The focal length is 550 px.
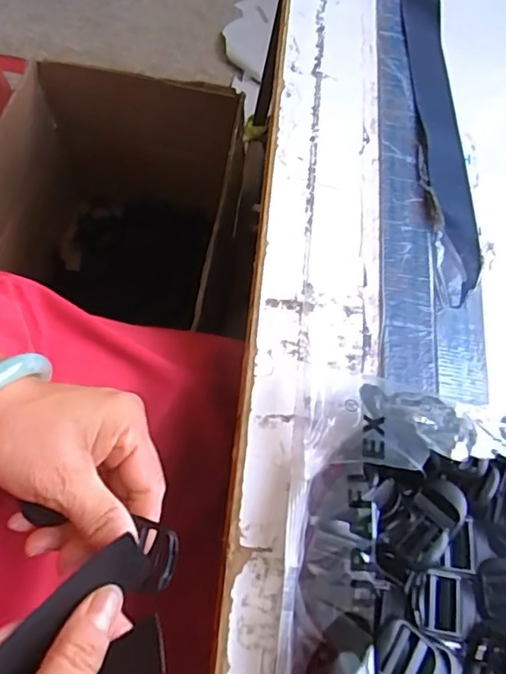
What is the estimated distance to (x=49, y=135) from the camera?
99.1 centimetres

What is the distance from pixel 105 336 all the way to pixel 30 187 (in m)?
0.820

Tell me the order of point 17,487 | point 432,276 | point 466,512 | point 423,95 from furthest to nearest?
point 423,95 > point 432,276 > point 466,512 > point 17,487

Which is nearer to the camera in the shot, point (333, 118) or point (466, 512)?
point (466, 512)

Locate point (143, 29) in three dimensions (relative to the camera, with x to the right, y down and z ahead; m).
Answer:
(-0.288, -0.813, 1.347)

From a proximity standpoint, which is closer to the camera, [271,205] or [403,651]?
[403,651]

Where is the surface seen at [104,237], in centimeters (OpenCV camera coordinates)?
(-32.0, -22.2, 117.3)

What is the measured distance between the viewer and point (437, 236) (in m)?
0.418

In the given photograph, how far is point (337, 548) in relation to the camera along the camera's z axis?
324mm

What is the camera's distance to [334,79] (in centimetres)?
45.8

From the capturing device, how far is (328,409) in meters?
0.360

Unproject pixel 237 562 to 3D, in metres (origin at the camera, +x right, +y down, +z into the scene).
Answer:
(-0.008, 0.123, 0.332)

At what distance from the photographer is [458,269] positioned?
413 mm

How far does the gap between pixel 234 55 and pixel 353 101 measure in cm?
107.8

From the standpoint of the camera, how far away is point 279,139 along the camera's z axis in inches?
17.11

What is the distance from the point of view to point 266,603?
32.9cm

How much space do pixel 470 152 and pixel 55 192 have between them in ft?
2.912

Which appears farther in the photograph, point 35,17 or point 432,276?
point 35,17

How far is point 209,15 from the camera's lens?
4.486 feet

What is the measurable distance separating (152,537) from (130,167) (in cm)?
88.0

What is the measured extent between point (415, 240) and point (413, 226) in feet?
0.042

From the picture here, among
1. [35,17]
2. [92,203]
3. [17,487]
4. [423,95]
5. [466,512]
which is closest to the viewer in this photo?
[17,487]

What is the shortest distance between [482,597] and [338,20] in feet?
1.554
